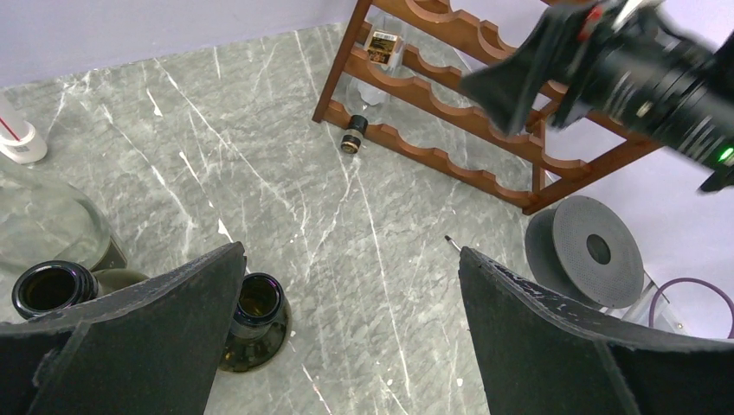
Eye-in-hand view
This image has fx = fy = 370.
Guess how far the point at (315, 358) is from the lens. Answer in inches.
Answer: 18 inches
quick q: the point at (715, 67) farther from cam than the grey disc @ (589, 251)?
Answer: No
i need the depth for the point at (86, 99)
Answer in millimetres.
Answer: 491 millimetres
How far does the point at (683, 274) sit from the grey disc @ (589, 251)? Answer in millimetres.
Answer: 227 millimetres
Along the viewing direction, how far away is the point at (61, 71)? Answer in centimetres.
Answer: 49 centimetres
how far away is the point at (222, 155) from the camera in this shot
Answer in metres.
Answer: 0.53 metres
